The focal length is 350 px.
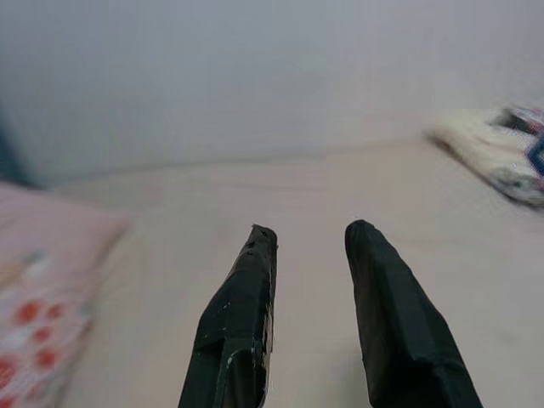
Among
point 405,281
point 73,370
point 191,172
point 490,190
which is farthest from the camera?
point 191,172

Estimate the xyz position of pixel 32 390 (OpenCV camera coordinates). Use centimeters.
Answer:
(-30.4, 23.5, 43.8)

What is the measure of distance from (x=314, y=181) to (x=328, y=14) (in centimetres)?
43.0

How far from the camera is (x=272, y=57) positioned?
91.5cm

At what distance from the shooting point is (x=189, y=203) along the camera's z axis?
2.844 ft

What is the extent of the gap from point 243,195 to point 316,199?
0.185 metres

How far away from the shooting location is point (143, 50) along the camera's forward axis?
86.9 centimetres

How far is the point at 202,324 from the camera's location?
6.7 cm

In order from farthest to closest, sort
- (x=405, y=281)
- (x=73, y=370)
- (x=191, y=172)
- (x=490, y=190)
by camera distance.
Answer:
(x=191, y=172) → (x=490, y=190) → (x=73, y=370) → (x=405, y=281)

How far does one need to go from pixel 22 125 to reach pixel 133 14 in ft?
1.354

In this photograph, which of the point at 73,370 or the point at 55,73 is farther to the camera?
the point at 55,73

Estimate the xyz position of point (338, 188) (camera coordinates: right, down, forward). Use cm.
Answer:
(16.5, -4.0, 88.5)

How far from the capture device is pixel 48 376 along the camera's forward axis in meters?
0.463

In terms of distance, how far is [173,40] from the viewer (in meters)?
0.867

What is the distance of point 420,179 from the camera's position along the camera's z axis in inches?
35.44

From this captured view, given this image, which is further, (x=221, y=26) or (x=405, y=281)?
(x=221, y=26)

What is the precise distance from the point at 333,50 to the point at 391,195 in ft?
1.381

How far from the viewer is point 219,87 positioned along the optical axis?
3.061ft

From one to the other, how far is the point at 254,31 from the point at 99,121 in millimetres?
474

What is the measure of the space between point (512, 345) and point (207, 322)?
1.946ft

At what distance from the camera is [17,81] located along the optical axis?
33.98 inches

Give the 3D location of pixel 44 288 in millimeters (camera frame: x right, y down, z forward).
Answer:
(-352, 130, 530)

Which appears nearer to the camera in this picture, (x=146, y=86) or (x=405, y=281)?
(x=405, y=281)
